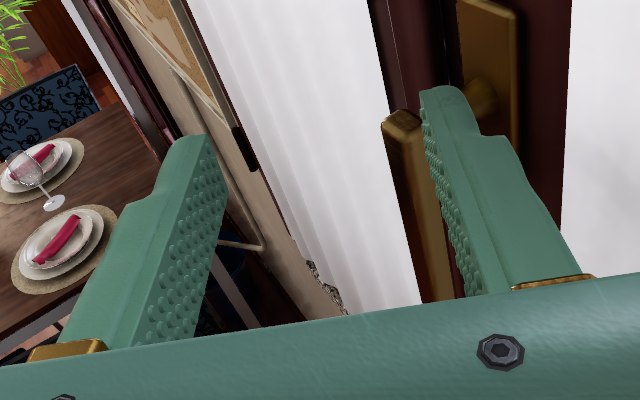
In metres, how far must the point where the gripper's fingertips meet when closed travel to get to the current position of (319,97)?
0.243

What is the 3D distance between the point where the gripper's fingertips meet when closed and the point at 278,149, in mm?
483

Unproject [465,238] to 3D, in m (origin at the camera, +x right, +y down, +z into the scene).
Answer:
(0.025, 0.007, 0.095)

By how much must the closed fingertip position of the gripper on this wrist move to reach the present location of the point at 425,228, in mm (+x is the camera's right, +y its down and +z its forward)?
(45, 27, 83)

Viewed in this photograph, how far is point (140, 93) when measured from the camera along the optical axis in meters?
2.816

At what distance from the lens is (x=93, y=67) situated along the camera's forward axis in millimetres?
4064

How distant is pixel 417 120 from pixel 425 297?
111 millimetres

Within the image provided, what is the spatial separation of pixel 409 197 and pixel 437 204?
0.014 metres

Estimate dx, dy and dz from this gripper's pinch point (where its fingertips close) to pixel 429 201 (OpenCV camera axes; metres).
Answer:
(0.045, 0.016, 0.074)

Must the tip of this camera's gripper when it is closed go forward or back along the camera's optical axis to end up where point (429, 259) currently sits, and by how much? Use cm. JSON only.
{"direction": "forward", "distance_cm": 9.8}

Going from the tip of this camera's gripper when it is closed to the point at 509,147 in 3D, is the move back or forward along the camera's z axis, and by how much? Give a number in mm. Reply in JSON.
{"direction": "back", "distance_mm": 40}

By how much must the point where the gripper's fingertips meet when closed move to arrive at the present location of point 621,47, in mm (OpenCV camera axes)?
(85, -27, 5)

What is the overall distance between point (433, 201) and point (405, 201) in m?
0.011

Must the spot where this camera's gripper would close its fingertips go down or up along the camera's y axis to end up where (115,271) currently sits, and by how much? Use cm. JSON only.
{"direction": "down", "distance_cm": 2.9}

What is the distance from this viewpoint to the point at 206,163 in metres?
0.144

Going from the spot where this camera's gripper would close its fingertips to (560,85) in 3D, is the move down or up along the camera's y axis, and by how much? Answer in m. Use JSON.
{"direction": "up", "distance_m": 0.024}

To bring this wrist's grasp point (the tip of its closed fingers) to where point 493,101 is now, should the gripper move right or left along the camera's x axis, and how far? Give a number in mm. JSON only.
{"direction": "right", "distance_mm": 67}

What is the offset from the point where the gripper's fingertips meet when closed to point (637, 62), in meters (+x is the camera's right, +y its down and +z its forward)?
(0.087, -0.022, 0.001)

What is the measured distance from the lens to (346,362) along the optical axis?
0.202ft

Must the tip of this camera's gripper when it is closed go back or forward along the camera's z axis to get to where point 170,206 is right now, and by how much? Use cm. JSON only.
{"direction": "back", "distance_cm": 3.0}
